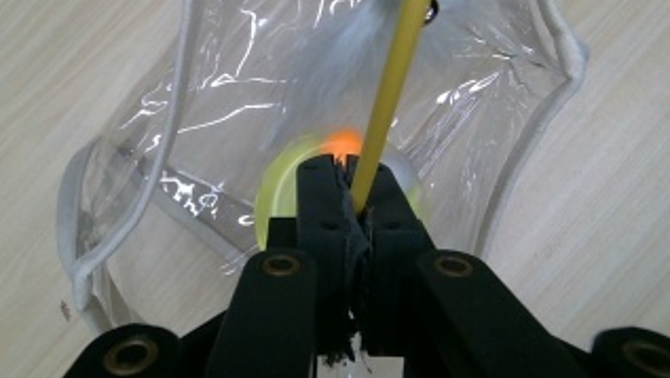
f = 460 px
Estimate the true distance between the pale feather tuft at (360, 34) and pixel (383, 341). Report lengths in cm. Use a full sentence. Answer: The 3D distance between the pale feather tuft at (360, 34) and pixel (383, 341) comes to 28.8 cm.
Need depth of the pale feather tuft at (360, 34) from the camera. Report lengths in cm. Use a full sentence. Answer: The range from the camera to the pale feather tuft at (360, 34) is 33.7 cm.
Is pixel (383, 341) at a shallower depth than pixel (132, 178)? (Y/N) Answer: Y
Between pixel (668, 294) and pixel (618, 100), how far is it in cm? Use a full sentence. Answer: The distance of pixel (618, 100) from pixel (668, 294) is about 14.0 cm.
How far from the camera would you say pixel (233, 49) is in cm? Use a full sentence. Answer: The z-distance from the camera to pixel (233, 49) is 33.4 cm.
